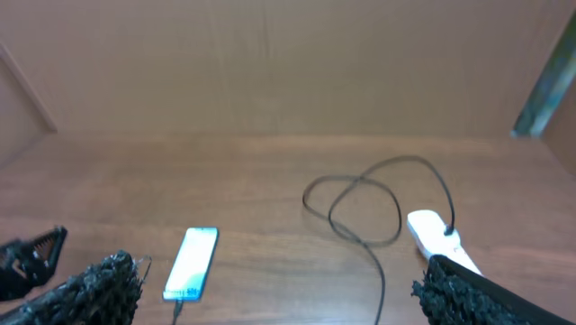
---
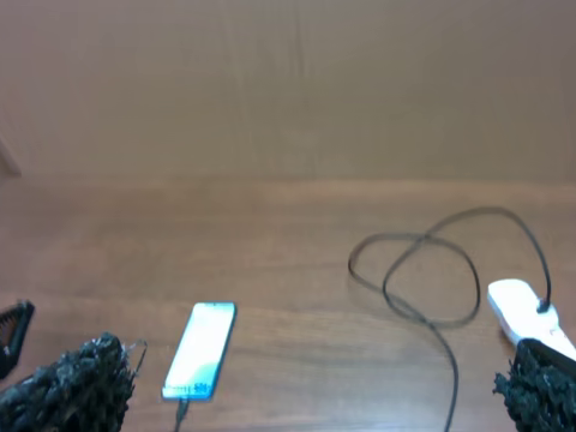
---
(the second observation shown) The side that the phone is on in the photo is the left.
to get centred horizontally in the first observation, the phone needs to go right.
